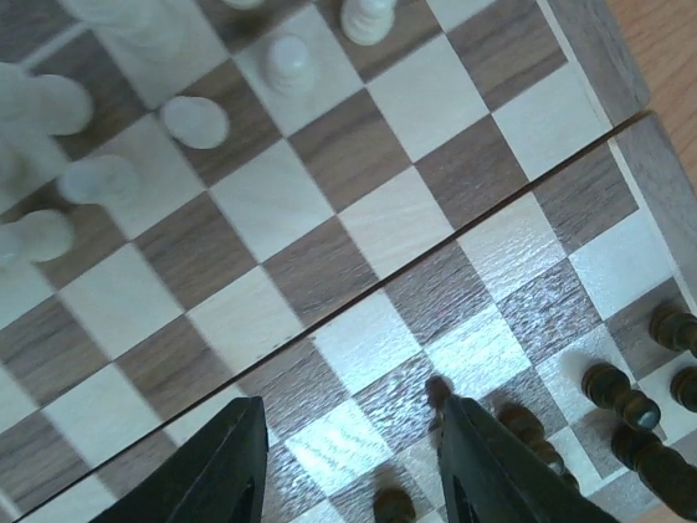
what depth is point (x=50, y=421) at I'd estimate 17.0 centimetres.
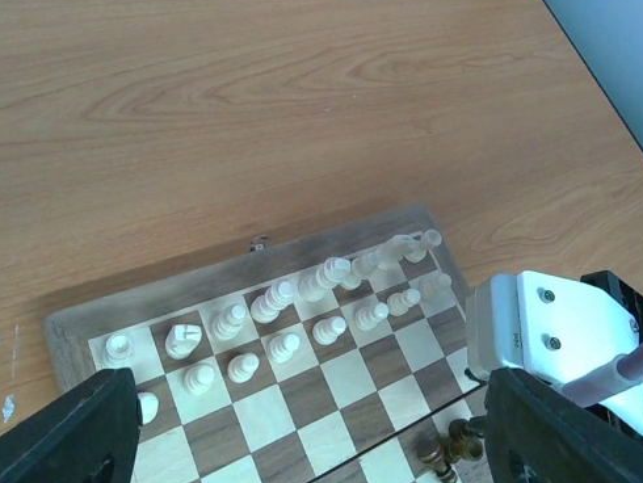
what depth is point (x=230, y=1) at I'd estimate 45.7 centimetres.
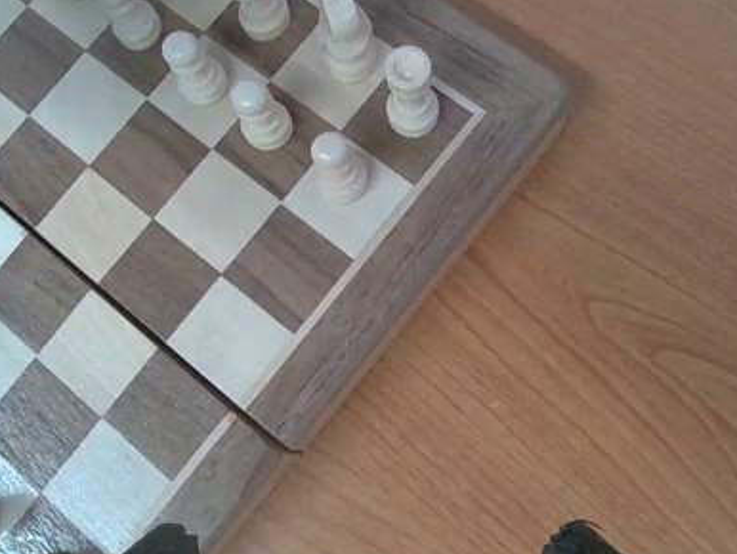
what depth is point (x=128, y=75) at I'd estimate 25.7 centimetres.
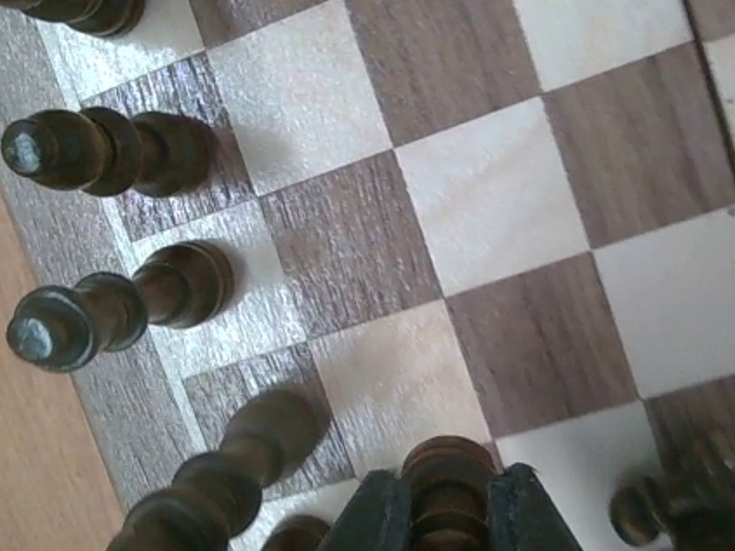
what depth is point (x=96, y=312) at I'd estimate 10.5 centimetres.
